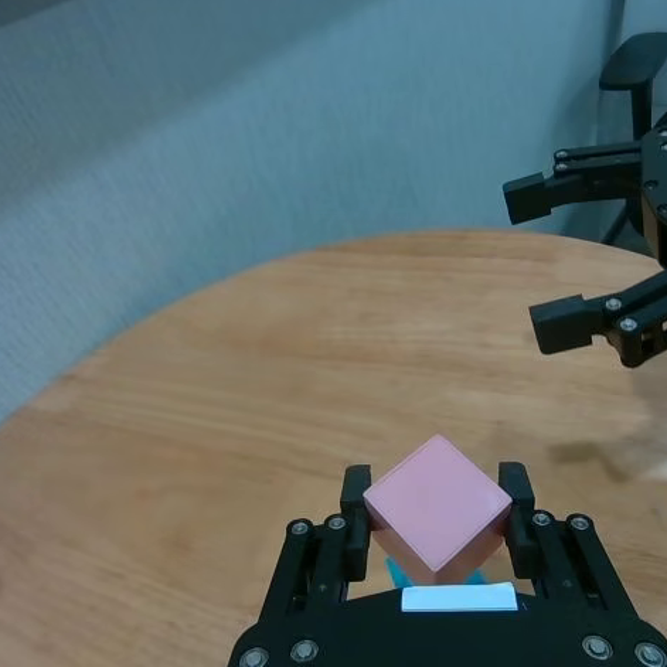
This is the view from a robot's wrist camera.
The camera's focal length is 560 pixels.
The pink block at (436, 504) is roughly 3.7cm across.
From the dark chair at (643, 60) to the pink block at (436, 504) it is 107.4cm.
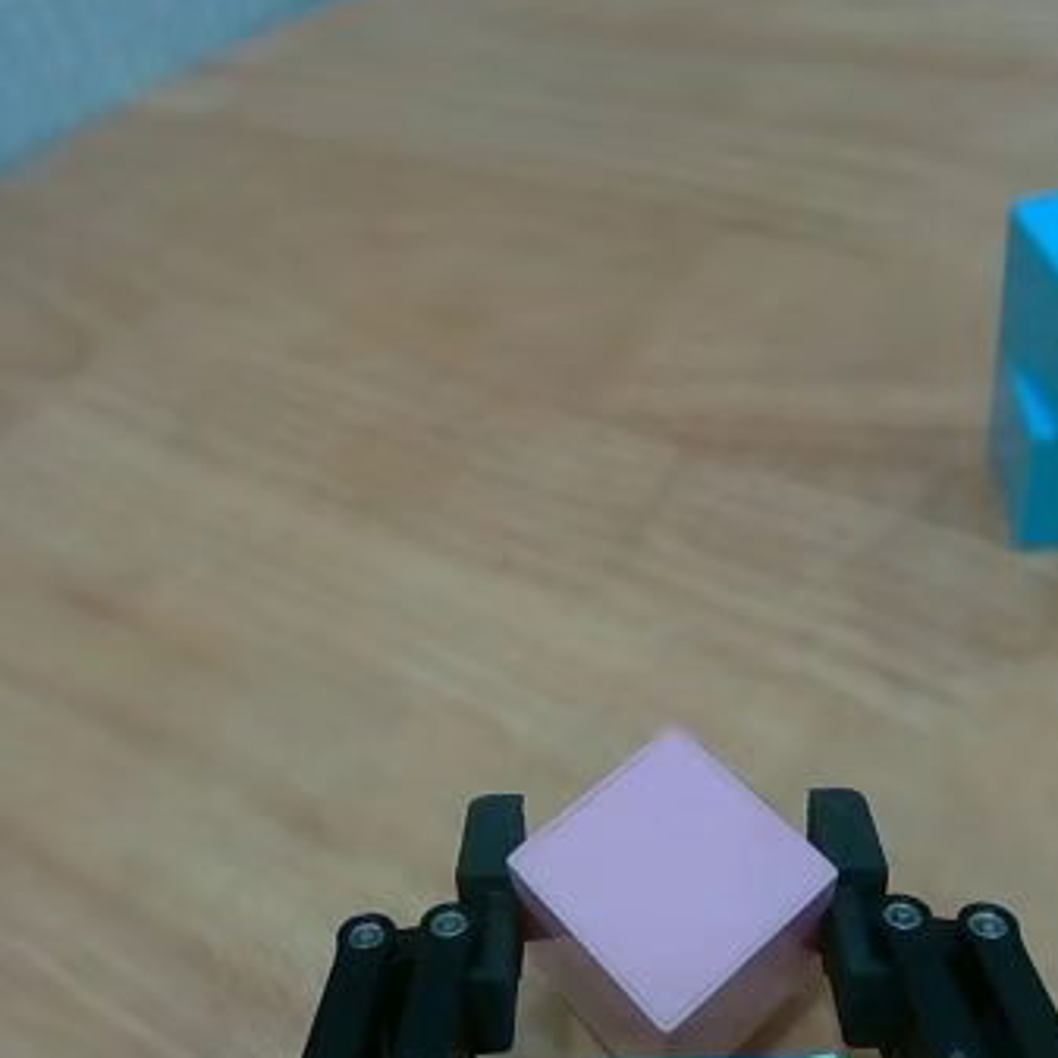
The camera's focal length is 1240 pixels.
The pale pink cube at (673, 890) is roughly 3.6cm across.
